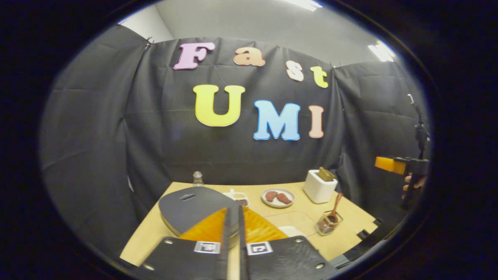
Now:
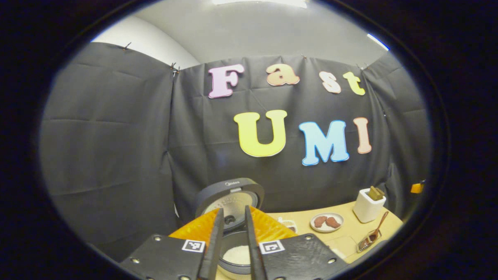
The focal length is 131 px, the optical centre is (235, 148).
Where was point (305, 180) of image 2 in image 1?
[255, 154]
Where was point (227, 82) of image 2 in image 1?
[195, 56]
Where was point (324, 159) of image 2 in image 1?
[275, 136]
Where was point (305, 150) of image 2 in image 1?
[257, 125]
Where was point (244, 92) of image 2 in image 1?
[208, 67]
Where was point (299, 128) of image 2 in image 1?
[254, 105]
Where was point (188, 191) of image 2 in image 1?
[141, 161]
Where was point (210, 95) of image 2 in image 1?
[175, 67]
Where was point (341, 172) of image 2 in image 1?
[291, 151]
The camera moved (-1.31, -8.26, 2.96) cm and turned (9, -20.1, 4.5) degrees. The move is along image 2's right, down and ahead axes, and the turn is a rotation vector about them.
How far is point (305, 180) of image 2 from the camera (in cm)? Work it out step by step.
In image 1: (255, 154)
Lens distortion: too large to triangulate
Depth: about 75.9 cm
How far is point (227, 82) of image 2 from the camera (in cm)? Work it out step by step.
In image 1: (195, 56)
Lens distortion: too large to triangulate
Depth: about 88.2 cm
